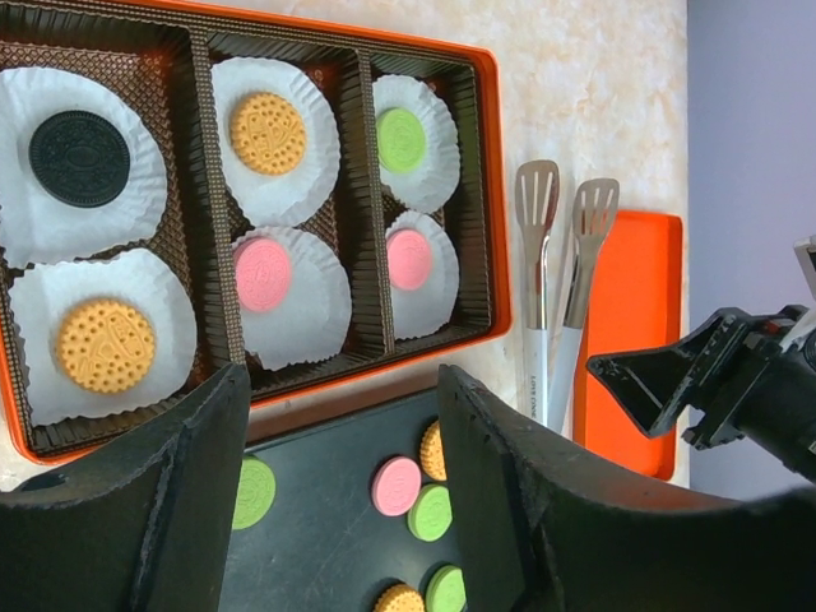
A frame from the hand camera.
Which way do you tap the pink cookie at pixel (x=394, y=490), left or right in this view, to open the gap between it and the orange cookie at pixel (x=105, y=344)?
=> right
If a divider is placed between the orange cookie at pixel (x=105, y=344) and the pink cookie at pixel (x=394, y=490), on which side of it in the image does the orange cookie at pixel (x=105, y=344) end up, left or right?
=> left
